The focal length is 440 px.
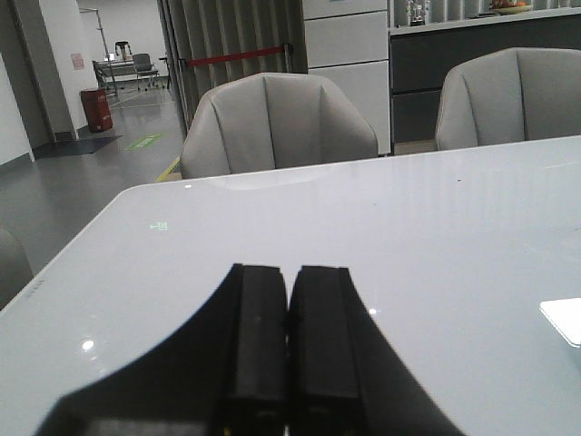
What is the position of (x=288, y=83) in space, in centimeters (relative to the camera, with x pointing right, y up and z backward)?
(-0.8, 30.3, -117.8)

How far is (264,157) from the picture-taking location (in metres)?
1.182

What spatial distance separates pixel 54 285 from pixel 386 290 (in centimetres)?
40.0

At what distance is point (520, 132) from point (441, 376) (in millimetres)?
904

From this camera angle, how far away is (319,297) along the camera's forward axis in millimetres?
97

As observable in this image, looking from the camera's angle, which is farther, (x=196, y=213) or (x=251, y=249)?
(x=196, y=213)

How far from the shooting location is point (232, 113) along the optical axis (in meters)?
1.148

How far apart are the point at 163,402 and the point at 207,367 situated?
0.033 ft

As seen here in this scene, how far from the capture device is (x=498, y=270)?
473 millimetres

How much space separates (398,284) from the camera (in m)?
0.467

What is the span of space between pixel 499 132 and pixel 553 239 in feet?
2.020

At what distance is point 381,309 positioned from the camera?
1.417ft

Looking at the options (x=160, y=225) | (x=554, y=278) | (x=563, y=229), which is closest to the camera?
(x=554, y=278)

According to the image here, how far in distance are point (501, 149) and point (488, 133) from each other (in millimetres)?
217

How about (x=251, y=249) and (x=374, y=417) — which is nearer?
(x=374, y=417)

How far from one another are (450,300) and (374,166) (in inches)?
17.96

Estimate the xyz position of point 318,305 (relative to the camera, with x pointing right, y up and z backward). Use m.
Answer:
(0.006, -0.023, -0.094)

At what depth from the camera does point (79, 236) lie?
0.685 m

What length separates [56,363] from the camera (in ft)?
1.353

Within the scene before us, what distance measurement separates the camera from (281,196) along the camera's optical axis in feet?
2.514

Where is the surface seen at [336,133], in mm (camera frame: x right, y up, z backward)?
(114, 161, -1124)

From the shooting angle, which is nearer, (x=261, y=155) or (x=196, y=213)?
(x=196, y=213)

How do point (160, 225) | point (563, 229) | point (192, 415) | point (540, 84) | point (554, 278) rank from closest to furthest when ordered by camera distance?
point (192, 415) < point (554, 278) < point (563, 229) < point (160, 225) < point (540, 84)
